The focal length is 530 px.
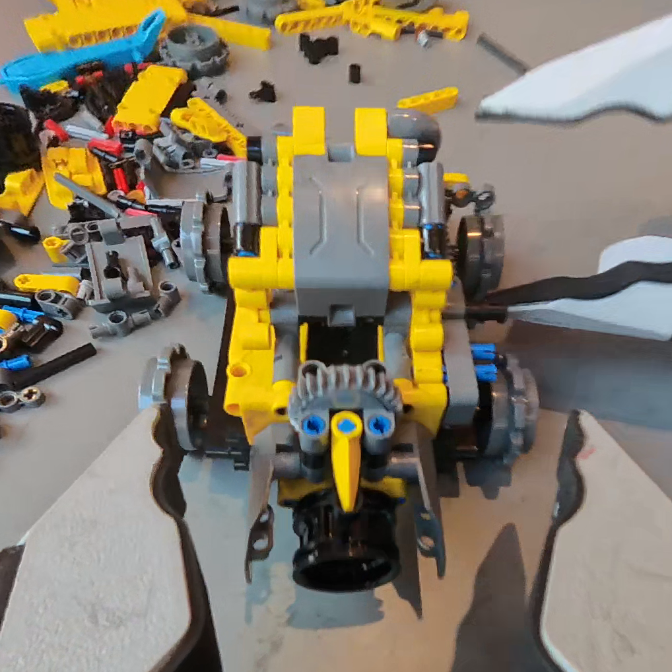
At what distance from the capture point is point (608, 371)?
22.0cm

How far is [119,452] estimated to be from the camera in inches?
4.24

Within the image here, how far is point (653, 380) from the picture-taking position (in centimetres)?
21.6

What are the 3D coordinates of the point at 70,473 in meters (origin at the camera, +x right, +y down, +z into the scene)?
(-0.093, 0.052, 0.188)

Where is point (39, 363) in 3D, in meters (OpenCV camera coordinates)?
(-0.116, 0.016, 0.221)

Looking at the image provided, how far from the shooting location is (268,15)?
40.7 centimetres

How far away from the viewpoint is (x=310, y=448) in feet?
0.43

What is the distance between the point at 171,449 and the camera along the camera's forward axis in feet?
0.38

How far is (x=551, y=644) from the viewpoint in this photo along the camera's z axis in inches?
2.39

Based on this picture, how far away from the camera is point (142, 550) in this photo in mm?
81

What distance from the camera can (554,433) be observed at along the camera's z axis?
199 millimetres

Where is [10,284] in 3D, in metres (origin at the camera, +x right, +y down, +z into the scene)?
(-0.138, -0.015, 0.250)
